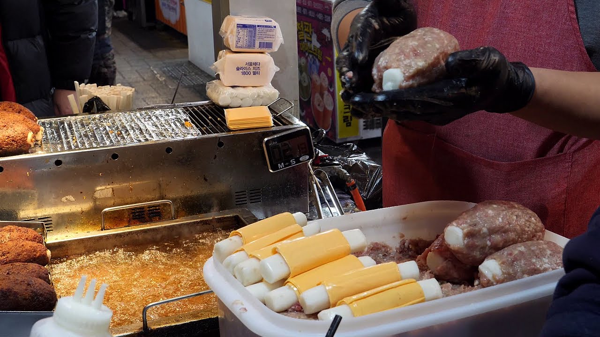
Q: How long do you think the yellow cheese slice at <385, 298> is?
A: 8.0 cm
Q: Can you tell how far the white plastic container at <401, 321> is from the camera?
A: 76.7 cm
